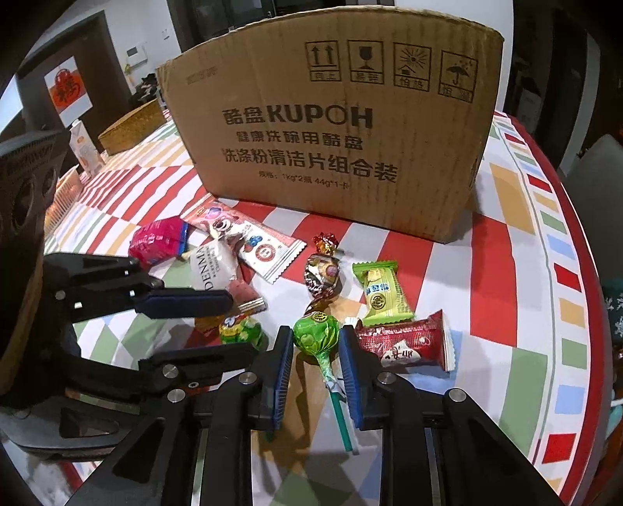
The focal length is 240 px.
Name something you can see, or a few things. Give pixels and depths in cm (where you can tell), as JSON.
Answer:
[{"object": "green lollipop", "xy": [315, 335], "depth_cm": 11.6}, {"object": "box", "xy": [331, 136], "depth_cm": 12.5}, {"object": "woven basket", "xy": [132, 130], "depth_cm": 44.6}, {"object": "carton", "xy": [84, 150]}]

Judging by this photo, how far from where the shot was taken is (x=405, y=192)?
13.8 centimetres

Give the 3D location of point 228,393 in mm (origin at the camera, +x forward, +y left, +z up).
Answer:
(68, 29, -41)

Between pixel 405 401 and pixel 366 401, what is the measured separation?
0.043ft

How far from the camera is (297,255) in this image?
6.87 inches

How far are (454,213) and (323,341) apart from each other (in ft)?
0.37

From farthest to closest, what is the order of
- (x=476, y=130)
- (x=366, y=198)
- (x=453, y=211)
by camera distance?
(x=366, y=198)
(x=453, y=211)
(x=476, y=130)

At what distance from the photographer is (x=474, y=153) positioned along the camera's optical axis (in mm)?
94

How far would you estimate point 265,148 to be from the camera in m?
0.15

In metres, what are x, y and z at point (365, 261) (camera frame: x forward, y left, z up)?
(0.164, -0.035, 0.005)

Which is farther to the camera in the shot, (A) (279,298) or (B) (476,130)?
(A) (279,298)

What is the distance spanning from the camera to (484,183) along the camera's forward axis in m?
0.20

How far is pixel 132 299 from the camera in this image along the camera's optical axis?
105 mm

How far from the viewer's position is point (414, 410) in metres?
0.06

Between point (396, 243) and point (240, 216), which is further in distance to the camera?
point (240, 216)

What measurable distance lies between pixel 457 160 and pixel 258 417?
0.15 m

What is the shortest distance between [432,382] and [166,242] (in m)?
0.22

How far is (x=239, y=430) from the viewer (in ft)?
0.18
